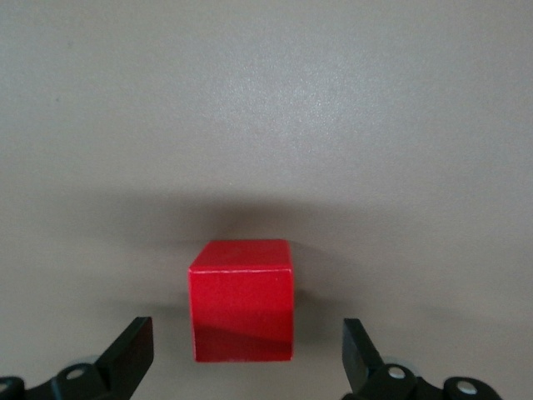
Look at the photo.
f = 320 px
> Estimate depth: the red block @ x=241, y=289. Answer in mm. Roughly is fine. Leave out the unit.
144
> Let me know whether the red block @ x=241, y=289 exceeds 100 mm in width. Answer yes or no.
no
